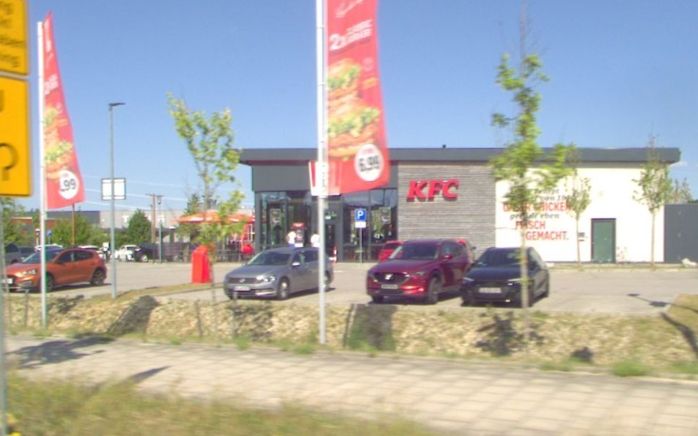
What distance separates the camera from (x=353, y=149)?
41.7ft

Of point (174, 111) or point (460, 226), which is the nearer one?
point (174, 111)

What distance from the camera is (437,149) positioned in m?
39.9

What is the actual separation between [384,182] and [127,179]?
523 inches

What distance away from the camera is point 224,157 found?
52.8ft

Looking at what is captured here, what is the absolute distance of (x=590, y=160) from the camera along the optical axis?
124 ft

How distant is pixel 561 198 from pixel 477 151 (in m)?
5.10

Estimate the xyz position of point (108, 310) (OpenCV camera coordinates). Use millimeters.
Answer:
(-7088, 2627, 21236)

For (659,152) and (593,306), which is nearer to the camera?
(593,306)

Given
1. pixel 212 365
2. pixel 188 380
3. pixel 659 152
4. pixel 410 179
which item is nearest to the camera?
pixel 188 380

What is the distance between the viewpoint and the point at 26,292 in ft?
84.3

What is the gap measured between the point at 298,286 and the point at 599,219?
2194cm

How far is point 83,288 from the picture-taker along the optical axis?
2689 cm

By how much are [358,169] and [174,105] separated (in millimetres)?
5214

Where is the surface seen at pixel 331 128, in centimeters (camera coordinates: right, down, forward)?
(-31, -154, 1305)

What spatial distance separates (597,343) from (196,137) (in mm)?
9362

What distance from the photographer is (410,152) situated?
40329 millimetres

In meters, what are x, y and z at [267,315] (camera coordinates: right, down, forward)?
(-2.13, 2.45, 18.70)

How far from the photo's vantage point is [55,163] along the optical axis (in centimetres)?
1642

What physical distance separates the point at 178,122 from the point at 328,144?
4.08m

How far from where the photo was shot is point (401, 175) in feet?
133

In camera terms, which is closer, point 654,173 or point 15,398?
point 15,398

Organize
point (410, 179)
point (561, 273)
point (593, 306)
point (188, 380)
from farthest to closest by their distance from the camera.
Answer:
point (410, 179), point (561, 273), point (593, 306), point (188, 380)
